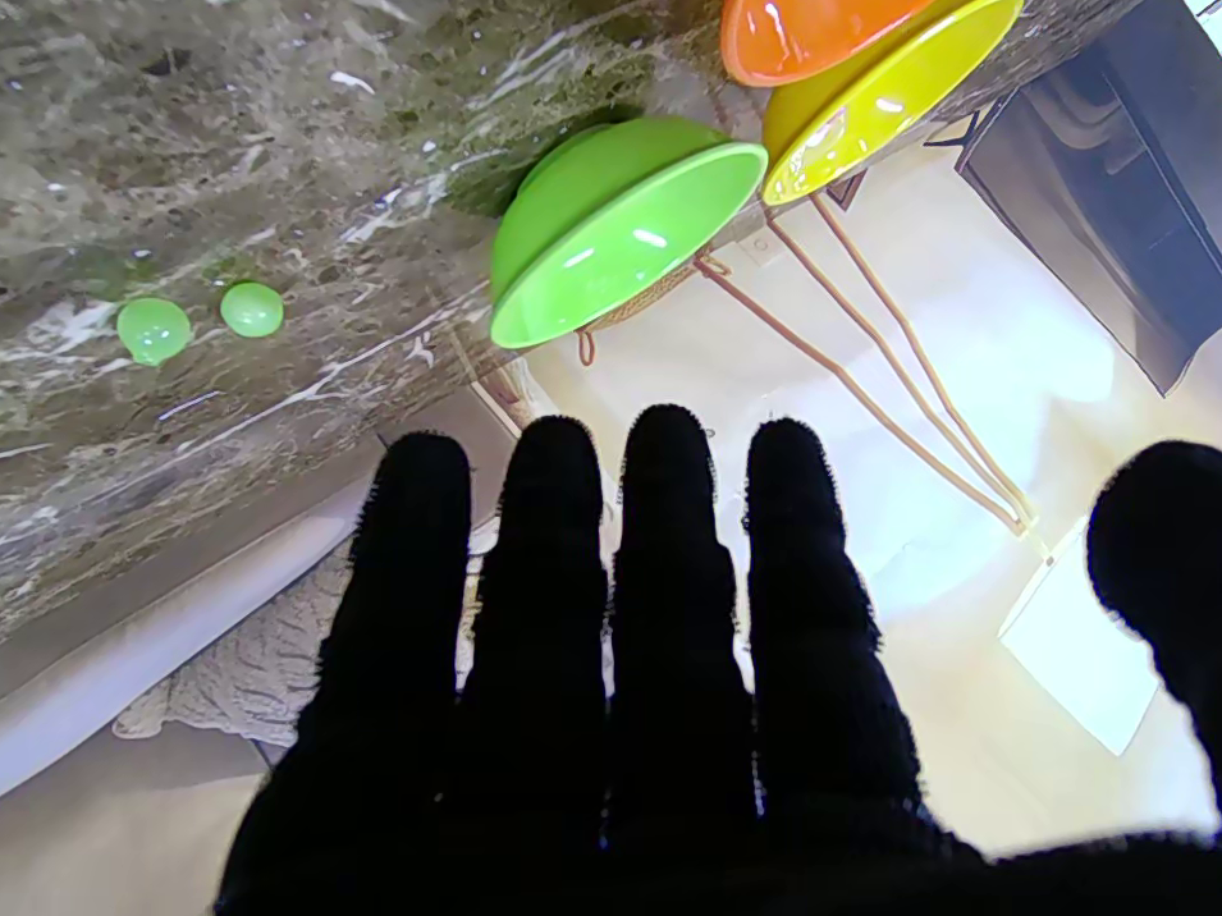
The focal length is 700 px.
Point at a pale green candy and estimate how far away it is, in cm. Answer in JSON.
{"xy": [151, 325], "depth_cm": 22.0}
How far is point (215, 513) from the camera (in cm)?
49.1
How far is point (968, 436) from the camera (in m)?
0.81
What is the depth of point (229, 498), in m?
0.48
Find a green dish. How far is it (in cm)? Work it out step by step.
Location: (635, 191)
Endpoints: (492, 291), (723, 134)
Span in the image = sqrt((723 - 492)^2 + (291 - 134)^2) = 279 px
Actual span ≈ 11.1 cm
Depth = focal length * actual span / span in the image = 700 * 11.1 / 279 = 27.8 cm
